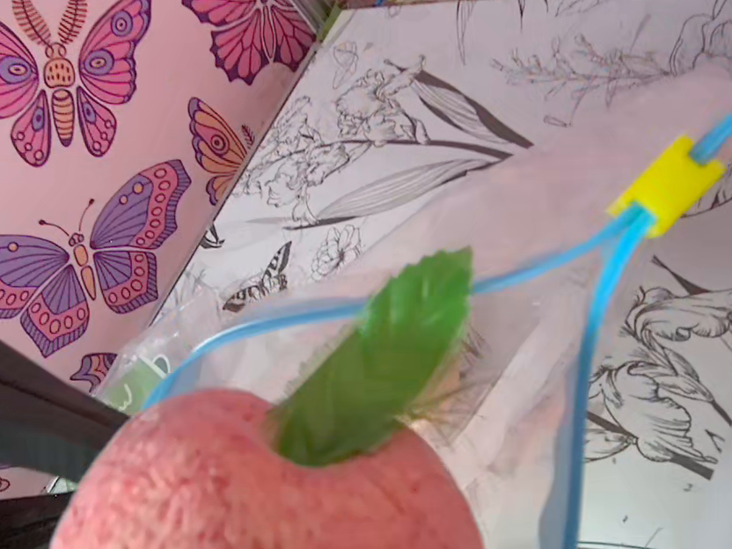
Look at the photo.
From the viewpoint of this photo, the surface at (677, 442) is 318 mm away.
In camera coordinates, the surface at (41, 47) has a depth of 552 mm.
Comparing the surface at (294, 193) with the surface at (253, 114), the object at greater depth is the surface at (253, 114).
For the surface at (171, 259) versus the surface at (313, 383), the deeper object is the surface at (171, 259).
